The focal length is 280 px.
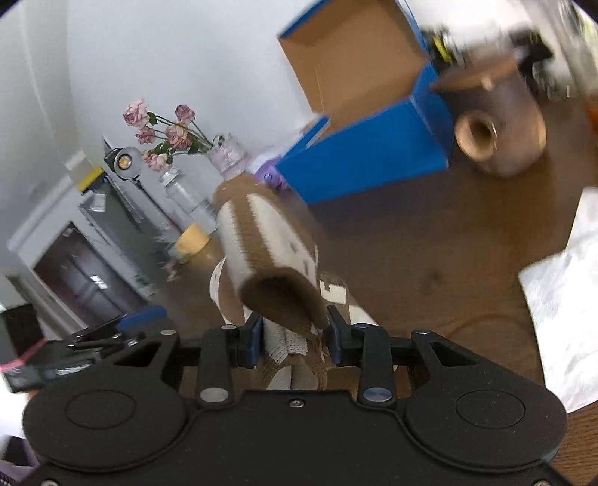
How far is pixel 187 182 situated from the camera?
3.114ft

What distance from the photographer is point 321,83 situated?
22.60 inches

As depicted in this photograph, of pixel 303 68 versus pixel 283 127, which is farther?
pixel 283 127

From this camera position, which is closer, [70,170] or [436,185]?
[436,185]

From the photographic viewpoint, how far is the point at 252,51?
2.246 feet

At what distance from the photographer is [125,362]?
0.067m

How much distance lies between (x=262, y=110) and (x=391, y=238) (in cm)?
77.6

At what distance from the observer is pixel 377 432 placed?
0.143 feet

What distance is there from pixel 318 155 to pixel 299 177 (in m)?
0.076

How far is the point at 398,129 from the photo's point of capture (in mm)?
305

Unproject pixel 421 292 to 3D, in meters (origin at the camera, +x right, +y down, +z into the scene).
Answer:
(0.096, 0.036, 0.193)

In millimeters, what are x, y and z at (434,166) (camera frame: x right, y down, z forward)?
(175, -100, 306)

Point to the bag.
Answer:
(269, 254)

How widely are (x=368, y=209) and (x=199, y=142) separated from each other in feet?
2.606

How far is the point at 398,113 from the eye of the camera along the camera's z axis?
290mm

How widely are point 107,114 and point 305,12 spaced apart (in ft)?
5.826

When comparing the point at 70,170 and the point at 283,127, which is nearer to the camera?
the point at 283,127

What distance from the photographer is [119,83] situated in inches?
44.48
